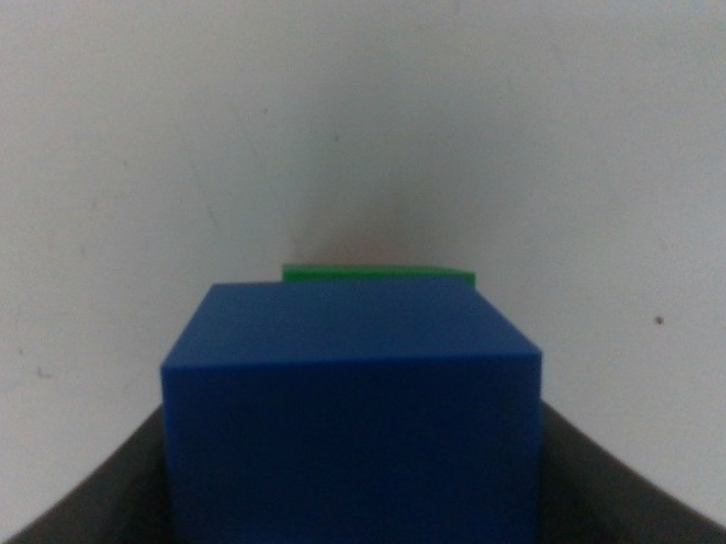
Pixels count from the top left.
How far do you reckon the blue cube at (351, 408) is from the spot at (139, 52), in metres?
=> 0.210 metres.
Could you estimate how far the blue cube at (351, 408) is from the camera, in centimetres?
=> 9.9 centimetres.
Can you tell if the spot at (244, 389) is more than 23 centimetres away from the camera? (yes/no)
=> No.
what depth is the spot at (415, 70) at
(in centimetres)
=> 27.0 centimetres.
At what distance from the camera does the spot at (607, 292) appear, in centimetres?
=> 27.9 centimetres.
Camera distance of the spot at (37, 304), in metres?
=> 0.263 metres.
